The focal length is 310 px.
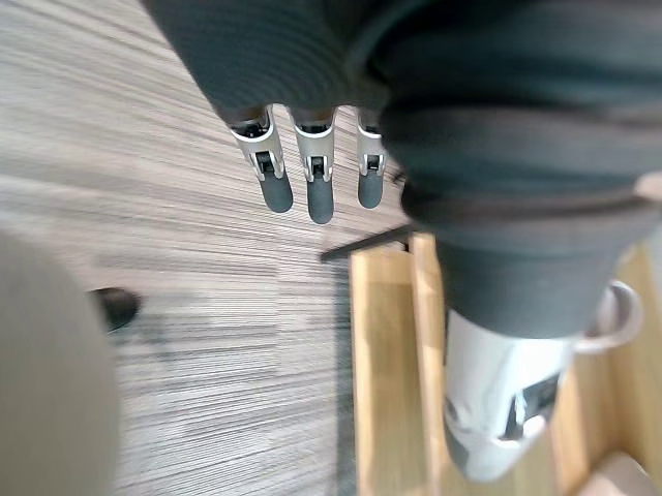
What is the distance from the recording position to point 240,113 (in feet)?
0.289

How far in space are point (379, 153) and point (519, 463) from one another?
1.483ft

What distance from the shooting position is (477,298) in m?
0.071

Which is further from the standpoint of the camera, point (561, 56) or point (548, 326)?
point (548, 326)

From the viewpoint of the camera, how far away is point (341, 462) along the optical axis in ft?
2.198

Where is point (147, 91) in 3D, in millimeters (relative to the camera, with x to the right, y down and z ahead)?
(-340, -291, 556)

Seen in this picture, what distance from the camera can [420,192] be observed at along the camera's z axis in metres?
0.067

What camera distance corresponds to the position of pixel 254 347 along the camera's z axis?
600mm

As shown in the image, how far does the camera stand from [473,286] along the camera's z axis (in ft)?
0.230

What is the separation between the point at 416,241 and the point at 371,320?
0.663 feet

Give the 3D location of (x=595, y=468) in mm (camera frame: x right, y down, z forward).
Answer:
(288, 239, 351)

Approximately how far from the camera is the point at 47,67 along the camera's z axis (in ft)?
1.560

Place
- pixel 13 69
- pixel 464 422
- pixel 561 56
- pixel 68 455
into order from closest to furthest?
pixel 561 56, pixel 464 422, pixel 68 455, pixel 13 69

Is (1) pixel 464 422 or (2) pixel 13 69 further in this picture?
(2) pixel 13 69

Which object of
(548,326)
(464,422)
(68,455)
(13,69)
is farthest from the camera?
(13,69)

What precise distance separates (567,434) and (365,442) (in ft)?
1.165

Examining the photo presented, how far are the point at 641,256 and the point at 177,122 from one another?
797 mm

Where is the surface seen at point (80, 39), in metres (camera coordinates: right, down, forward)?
(-0.422, -0.352, 0.507)

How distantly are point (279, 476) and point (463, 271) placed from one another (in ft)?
2.221

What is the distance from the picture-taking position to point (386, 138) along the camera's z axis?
2.45 inches

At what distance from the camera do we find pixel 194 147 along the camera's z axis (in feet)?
1.941

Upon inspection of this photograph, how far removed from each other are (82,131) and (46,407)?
1.603ft

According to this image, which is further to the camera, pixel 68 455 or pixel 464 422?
pixel 68 455
